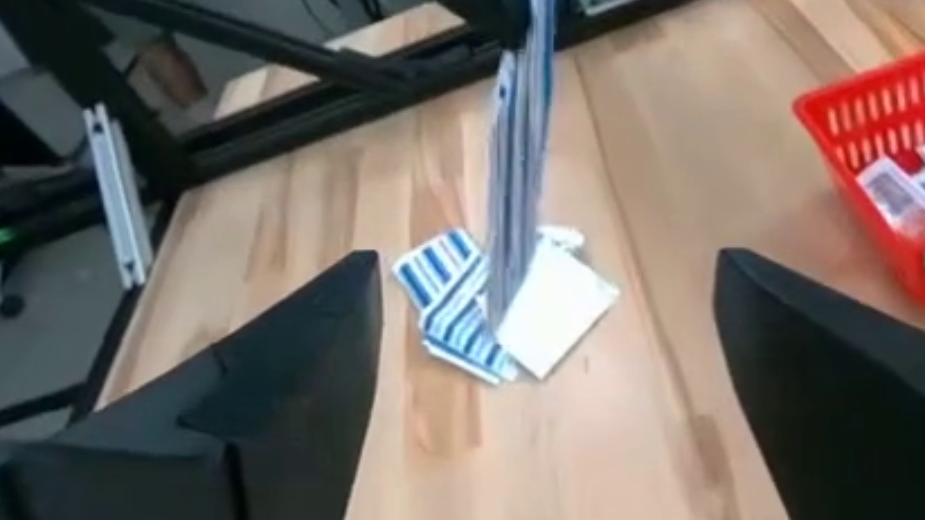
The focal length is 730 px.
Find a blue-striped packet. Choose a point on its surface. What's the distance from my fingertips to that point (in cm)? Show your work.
Where the fingertips would meet: at (565, 287), depth ≈ 10.9 cm
Blue-striped packet: at (433, 266), depth ≈ 45.9 cm
Forward = object depth - fingertip depth = 45.9 - 10.9 = 35.0 cm
Right of the fingertips ≈ -4.9 cm
Down from the fingertips ≈ 4.7 cm
Distance = √(forward² + right² + down²) = √(35.0² + (-4.9)² + 4.7²) = 35.7 cm
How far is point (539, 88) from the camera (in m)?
0.14
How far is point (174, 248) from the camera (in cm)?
60.1
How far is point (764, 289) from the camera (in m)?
0.10
